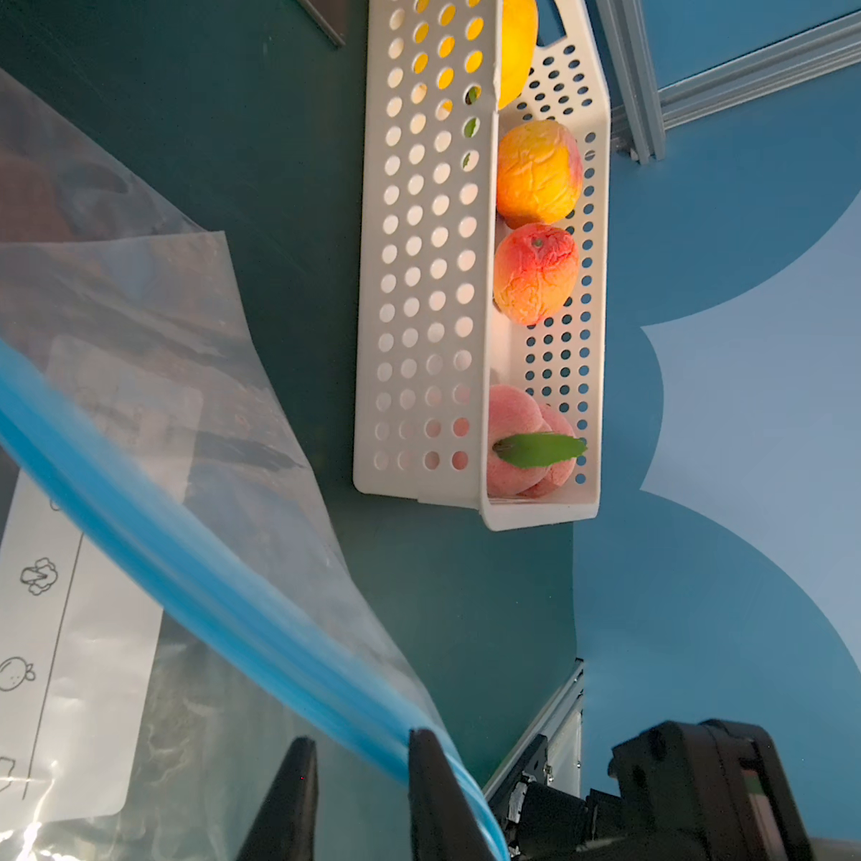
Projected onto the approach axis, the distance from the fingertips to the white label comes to 36mm.
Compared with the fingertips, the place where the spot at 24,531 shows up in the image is higher.
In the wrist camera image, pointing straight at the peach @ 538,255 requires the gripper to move up.
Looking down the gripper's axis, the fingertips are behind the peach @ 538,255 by 330mm.
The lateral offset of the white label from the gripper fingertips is 94mm to the left.
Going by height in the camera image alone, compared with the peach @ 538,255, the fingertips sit lower.
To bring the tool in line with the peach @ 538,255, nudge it right.
